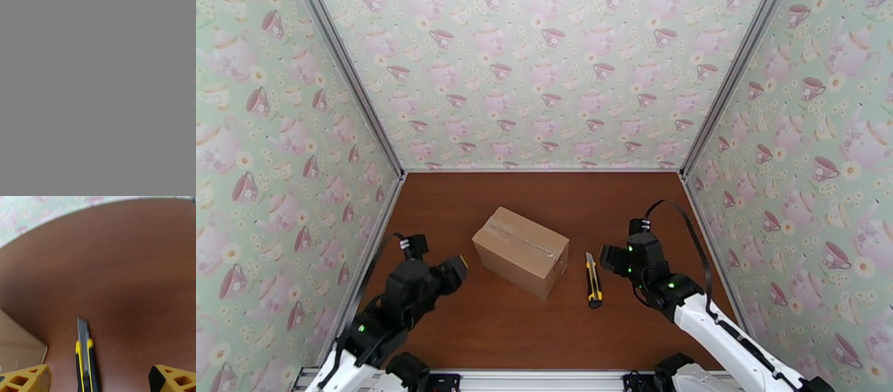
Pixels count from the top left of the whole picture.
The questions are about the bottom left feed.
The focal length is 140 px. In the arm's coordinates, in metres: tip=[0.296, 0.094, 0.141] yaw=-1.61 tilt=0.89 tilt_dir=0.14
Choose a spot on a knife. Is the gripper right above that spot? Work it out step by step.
Knife: pixel (86, 359)
Where the gripper would land: (122, 361)
Offset right in the image: about -0.057 m
Offset up in the image: about 0.005 m
Image right, in the arm's axes = (cos(yaw), sin(yaw)) = (cos(-1.61), sin(-1.61)) = (-0.039, -0.999)
Image up, in the arm's axes = (-sin(yaw), cos(yaw)) = (0.999, -0.039)
Move = offset right * image right + offset up * image up = -0.057 * (-0.039, -0.999) + 0.005 * (0.999, -0.039) = (0.007, 0.057) m
New position = tip + move = (0.296, 0.094) + (0.007, 0.057) = (0.303, 0.151) m
Length of the move = sqrt(0.007^2 + 0.057^2) = 0.057 m
Lined up (within 0.02 m)? 0.057 >= 0.02, so no
